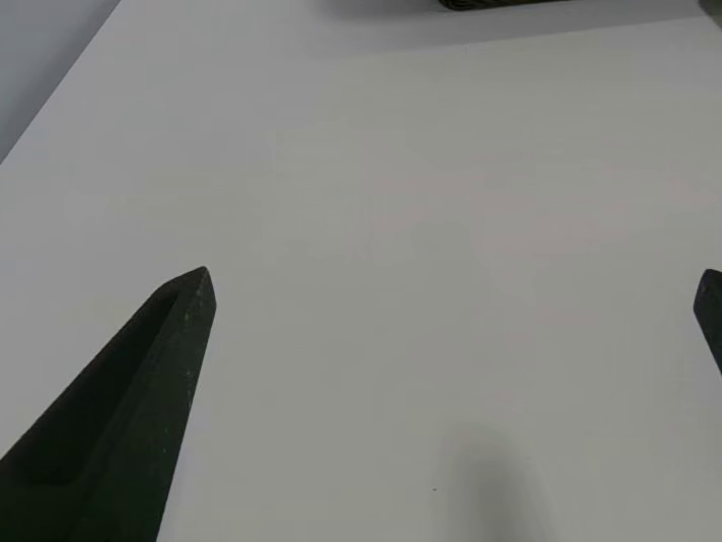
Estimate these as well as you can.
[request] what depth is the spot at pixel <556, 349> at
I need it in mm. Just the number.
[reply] 219
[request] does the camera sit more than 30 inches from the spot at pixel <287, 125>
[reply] no
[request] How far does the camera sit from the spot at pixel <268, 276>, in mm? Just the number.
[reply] 272
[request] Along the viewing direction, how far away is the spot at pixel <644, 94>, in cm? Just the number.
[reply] 33
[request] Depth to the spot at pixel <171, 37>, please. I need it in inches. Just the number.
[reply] 19
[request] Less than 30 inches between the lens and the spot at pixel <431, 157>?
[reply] yes
